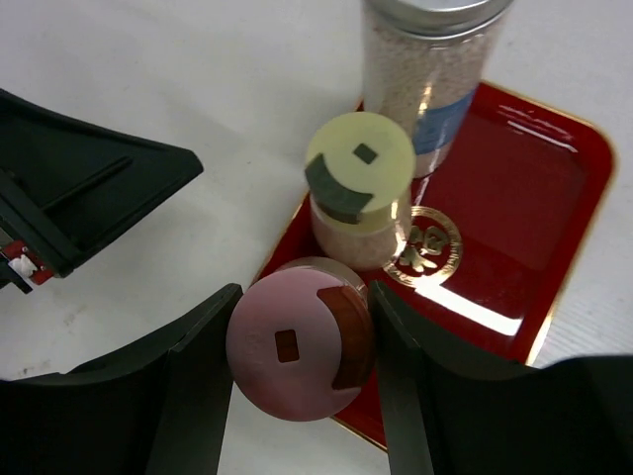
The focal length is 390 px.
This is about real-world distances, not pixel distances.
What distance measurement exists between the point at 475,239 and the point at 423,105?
114 mm

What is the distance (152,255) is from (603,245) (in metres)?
0.31

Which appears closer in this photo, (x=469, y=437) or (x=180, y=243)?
(x=469, y=437)

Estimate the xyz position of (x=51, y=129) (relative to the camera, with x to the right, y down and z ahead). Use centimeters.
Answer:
(-10.9, -4.6, 15.7)

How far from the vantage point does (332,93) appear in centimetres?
29.6

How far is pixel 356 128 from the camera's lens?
167mm

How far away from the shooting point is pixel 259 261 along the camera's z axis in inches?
10.72

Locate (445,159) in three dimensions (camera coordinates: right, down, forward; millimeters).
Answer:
(89, -57, 271)

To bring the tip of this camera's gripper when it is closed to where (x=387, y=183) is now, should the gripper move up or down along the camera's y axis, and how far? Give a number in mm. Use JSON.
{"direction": "up", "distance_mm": 43}

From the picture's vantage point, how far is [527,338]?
23.2 centimetres

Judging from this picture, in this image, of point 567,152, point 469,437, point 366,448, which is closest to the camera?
point 469,437

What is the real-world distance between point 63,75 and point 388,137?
1.030 ft

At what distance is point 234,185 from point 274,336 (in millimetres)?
188

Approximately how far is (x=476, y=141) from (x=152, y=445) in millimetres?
269

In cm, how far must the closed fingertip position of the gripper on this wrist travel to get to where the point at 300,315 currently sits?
2.8

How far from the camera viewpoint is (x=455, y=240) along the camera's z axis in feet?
0.85

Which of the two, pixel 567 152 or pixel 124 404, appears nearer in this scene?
pixel 124 404

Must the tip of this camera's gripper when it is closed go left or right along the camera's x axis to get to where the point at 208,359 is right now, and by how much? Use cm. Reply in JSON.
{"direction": "left", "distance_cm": 2.5}

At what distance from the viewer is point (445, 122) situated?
0.20m

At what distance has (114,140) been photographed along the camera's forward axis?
171 mm

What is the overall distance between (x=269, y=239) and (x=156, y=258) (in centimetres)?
8.4

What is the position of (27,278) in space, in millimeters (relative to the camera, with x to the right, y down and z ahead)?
(-121, 16, 160)

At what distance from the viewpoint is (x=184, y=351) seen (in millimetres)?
87

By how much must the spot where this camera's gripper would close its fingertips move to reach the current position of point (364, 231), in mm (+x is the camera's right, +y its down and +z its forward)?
(26, -24, 32)

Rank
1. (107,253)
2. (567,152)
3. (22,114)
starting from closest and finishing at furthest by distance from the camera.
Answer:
(22,114) < (567,152) < (107,253)

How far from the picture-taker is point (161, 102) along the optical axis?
0.31 m

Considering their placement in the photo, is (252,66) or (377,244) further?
(252,66)
